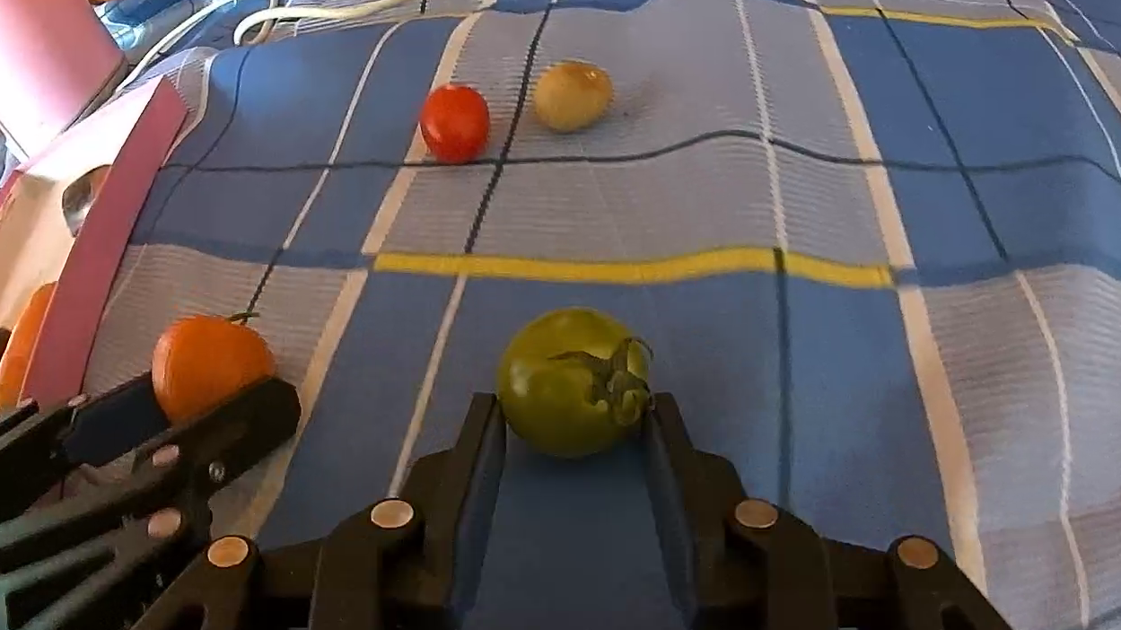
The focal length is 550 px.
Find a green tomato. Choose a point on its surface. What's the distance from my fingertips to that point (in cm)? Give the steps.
Where the fingertips would meet: pixel (574, 412), depth ≈ 12.9 cm
Green tomato: pixel (571, 381), depth ≈ 10.3 cm
Ahead = object depth - fingertip depth = 10.3 - 12.9 = -2.6 cm
Right of the fingertips ≈ -0.1 cm
Down from the fingertips ≈ -1.4 cm
Straight-line distance = sqrt(ahead^2 + right^2 + down^2) = sqrt((-2.6)^2 + (-0.1)^2 + (-1.4)^2) = 3.0 cm
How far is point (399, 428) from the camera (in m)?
0.13
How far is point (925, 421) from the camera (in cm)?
10.8
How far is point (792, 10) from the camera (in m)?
0.22
